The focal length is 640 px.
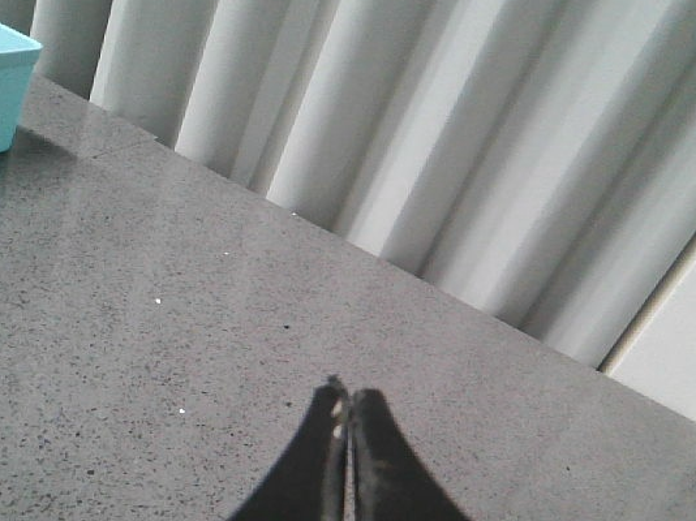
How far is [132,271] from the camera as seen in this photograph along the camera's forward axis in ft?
1.668

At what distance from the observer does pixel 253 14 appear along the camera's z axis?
67.6 centimetres

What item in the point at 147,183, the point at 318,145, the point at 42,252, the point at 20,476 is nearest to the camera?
the point at 20,476

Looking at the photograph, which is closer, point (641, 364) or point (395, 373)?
point (395, 373)

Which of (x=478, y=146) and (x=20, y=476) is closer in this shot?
(x=20, y=476)

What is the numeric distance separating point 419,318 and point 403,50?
0.281 m

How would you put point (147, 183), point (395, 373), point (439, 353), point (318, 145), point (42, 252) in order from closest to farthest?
point (42, 252) < point (395, 373) < point (439, 353) < point (147, 183) < point (318, 145)

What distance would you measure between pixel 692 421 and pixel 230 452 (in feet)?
1.672

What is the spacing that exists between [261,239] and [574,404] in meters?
0.340

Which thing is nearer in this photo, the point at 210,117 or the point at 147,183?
the point at 147,183

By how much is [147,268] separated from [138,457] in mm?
196

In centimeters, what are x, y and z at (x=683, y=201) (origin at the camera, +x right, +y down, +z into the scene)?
(31.8, -5.6, 60.5)

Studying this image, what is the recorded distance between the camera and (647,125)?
2.037 feet

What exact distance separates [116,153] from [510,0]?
16.63 inches

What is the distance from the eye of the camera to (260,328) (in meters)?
0.508

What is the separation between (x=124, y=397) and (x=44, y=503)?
0.085m

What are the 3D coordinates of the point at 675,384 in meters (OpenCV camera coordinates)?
(0.340, 0.129, 0.663)

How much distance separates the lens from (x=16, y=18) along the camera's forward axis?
2.539ft

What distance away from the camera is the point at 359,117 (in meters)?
0.696

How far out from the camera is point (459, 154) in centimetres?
67.3

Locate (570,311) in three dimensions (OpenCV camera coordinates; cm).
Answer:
(24.2, 5.6, 69.5)

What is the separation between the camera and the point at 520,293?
2.301ft

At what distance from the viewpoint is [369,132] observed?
0.709m
